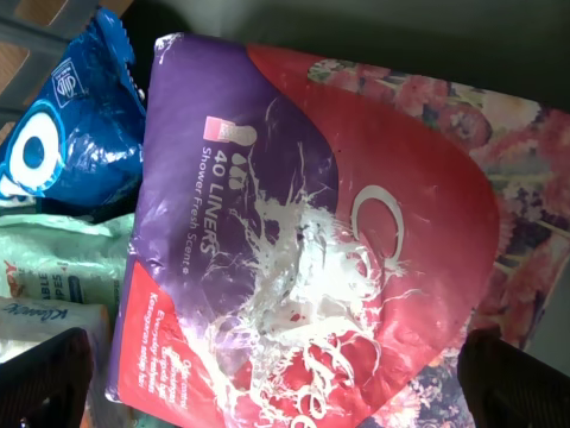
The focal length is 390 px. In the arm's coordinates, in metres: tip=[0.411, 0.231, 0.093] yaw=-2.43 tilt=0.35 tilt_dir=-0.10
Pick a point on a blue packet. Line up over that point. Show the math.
Blue packet: pixel (64, 167)
Going straight down, the gripper lands at: (279, 328)
Error right in the image ≈ -0.086 m
Error up in the image ≈ 0.040 m
Image right, in the arm's axes = (cos(yaw), sin(yaw)) = (cos(-2.43), sin(-2.43)) = (-0.757, -0.653)
Image up, in the arm's axes = (-sin(yaw), cos(yaw)) = (0.653, -0.757)
Move = error right × image right + error up × image up = -0.086 × (-0.757, -0.653) + 0.040 × (0.653, -0.757) = (0.091, 0.026) m
New position = tip + move = (0.411, 0.231) + (0.091, 0.026) = (0.502, 0.257) m
Distance to move = √(0.091² + 0.026²) = 0.095 m
Lined up before moving (within 0.02 m)? 0.095 ≥ 0.02, so no
